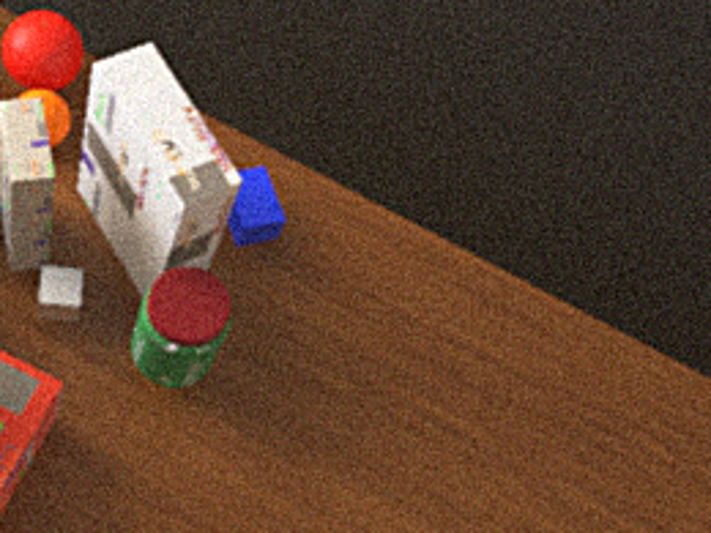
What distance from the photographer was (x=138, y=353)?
3.157 ft

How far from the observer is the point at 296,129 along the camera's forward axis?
164.0cm

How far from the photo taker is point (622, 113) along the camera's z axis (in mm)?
1370

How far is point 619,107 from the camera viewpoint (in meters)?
1.364

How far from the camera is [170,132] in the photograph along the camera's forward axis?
864 mm

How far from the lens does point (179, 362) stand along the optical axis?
0.926m

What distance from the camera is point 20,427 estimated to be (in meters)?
0.848

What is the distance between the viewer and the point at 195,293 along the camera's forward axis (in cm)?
91.5

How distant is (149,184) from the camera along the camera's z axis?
0.880 m
